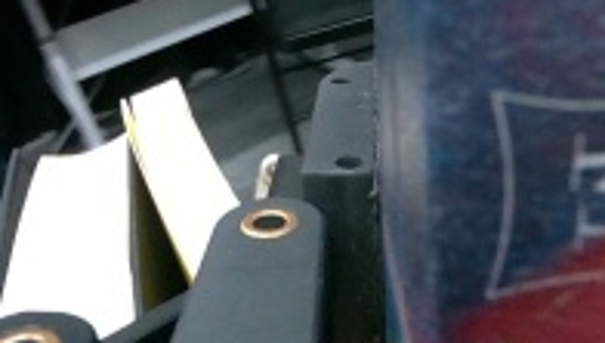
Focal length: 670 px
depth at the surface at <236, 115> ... 2.03 m
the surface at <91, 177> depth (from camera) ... 0.24 m
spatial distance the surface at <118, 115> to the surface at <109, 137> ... 0.11 m
